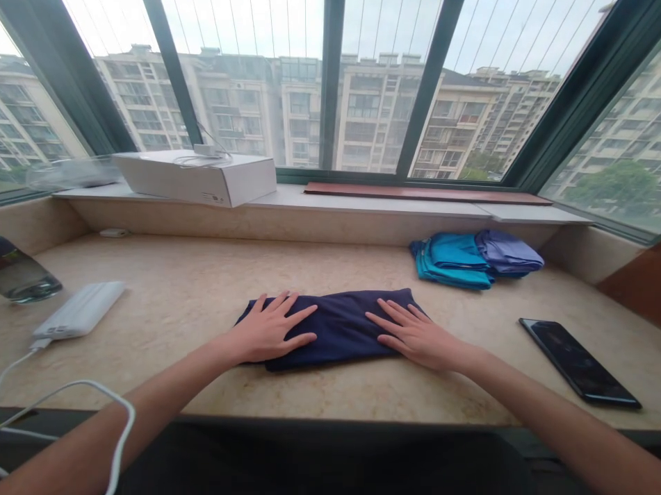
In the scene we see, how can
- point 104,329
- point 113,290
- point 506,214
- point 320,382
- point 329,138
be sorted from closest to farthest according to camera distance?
1. point 320,382
2. point 104,329
3. point 113,290
4. point 506,214
5. point 329,138

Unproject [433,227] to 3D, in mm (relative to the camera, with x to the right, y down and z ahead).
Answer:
(313, -83, 667)

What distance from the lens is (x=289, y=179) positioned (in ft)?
2.502

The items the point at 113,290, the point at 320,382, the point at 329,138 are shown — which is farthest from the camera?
the point at 329,138

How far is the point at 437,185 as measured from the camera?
851 mm

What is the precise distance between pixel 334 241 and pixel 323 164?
0.396 metres

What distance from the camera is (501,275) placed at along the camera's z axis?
604 mm

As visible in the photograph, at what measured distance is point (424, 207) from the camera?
66.0 cm

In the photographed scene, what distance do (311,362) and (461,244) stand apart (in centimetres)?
55.9

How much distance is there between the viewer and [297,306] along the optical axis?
16.50 inches

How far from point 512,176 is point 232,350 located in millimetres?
1143

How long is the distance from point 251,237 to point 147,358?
1.533 feet

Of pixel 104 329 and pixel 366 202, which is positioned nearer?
pixel 104 329

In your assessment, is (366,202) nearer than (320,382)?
No

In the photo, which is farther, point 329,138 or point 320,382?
point 329,138

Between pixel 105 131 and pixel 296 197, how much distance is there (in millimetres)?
702

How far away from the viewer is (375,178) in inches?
31.69

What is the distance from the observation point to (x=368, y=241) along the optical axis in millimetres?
716

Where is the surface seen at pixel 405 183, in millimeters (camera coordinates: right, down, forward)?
(284, -326, 832)

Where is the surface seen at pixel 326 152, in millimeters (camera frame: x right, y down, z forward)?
(-15, -452, 780)

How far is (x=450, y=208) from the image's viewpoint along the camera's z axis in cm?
65.7

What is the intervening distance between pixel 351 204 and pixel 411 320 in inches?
17.19

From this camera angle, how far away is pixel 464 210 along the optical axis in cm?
65.4
